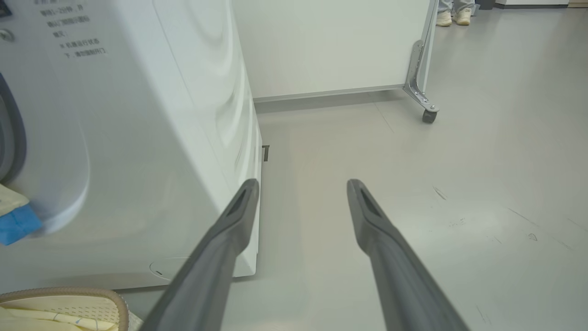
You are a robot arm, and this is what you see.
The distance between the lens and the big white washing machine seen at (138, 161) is 20.6 cm.
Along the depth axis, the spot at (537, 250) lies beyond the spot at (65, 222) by 16.5 cm.
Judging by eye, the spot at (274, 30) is 68.7 cm from the camera.
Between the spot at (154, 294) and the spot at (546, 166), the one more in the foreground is the spot at (154, 294).
